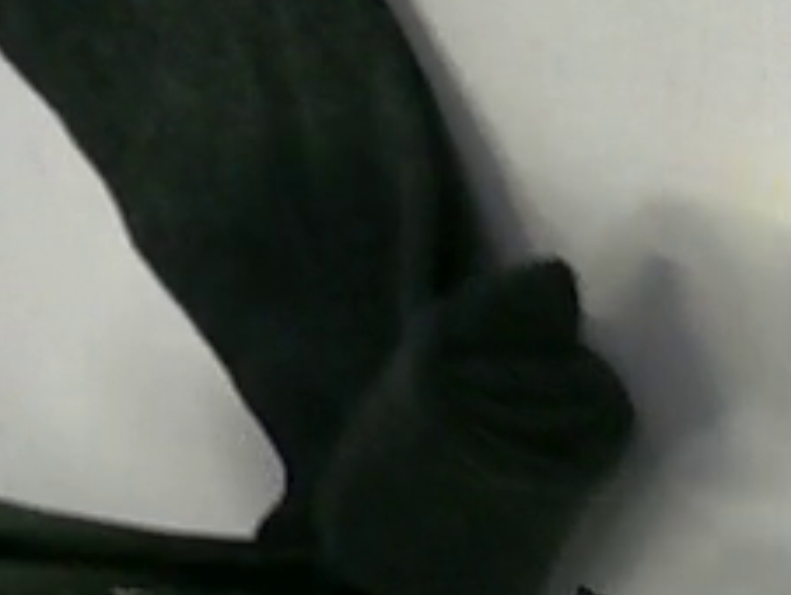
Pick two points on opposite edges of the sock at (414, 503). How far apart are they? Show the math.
Real size ≈ 3.5 cm
Edge pixels: (334, 460), (546, 575)
Size in pixels = √((546 - 334)² + (575 - 460)²) = 241 px
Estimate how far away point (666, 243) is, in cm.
17.0
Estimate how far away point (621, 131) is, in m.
0.17
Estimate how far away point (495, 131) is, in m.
0.19
